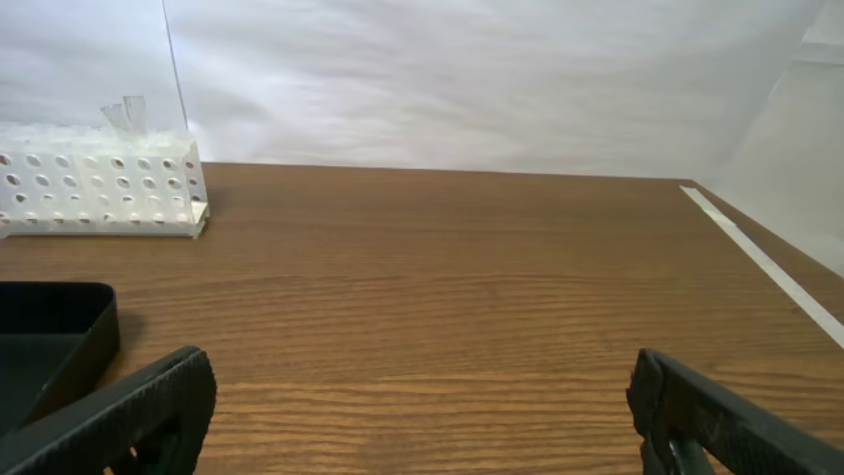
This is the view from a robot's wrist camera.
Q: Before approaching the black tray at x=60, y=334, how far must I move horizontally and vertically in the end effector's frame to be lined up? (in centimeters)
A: 26.6 centimeters to the left; 13.4 centimeters down
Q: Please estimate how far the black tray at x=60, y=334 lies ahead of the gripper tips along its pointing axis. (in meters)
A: around 0.165 meters
